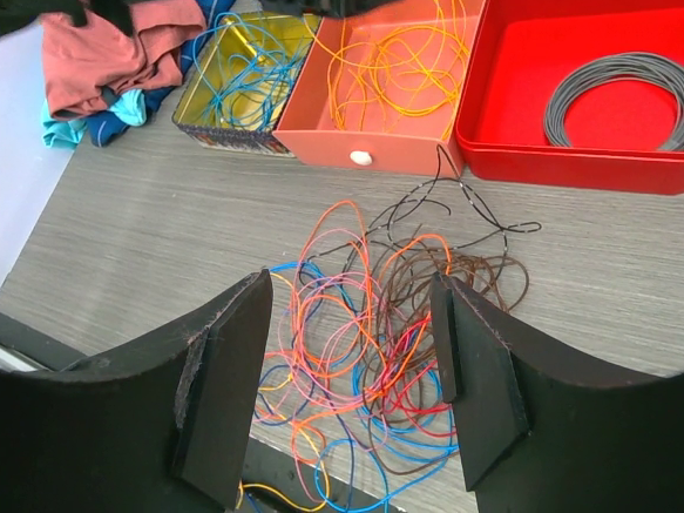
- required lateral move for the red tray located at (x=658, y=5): right
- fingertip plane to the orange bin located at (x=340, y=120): 13.6 inches
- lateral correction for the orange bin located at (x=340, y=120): left
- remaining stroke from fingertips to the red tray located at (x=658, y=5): 13.1 inches
